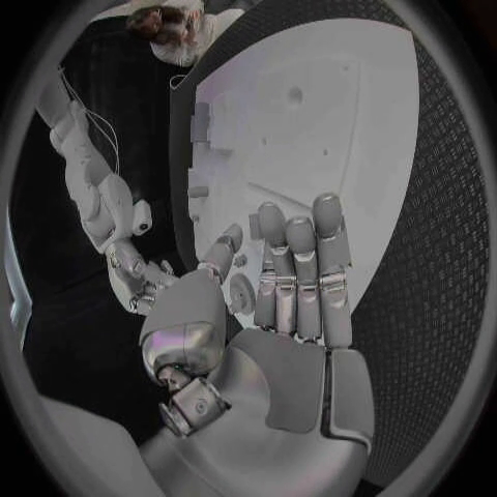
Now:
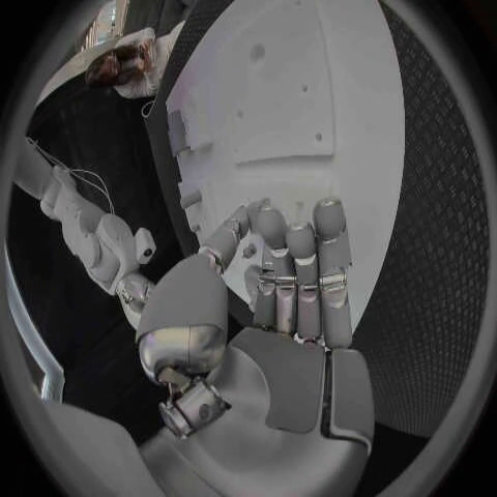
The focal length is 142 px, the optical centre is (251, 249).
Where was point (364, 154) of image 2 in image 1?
[358, 226]
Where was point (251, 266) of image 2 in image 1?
[237, 275]
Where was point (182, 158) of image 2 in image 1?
[199, 148]
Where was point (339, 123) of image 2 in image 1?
[345, 192]
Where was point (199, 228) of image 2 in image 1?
[198, 219]
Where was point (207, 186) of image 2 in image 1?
[216, 187]
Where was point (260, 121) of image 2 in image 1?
[280, 157]
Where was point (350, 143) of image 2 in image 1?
[349, 212]
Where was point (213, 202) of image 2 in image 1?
[218, 204]
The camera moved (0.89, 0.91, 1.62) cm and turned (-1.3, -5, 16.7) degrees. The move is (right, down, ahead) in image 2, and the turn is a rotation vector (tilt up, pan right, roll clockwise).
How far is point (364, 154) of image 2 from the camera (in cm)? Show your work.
Match in image 1: (358, 226)
Lens distortion: too large to triangulate
Depth by eye ≈ 6.8 cm
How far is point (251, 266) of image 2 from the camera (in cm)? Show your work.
Match in image 1: (237, 275)
Lens distortion: small
With the camera's turn undone = (237, 275) rotated by (1.3, 5, -16.7) degrees = (257, 273)
Shift in y = 273 - 266 = 7 px, too small to triangulate
Depth by eye ≈ 21.1 cm
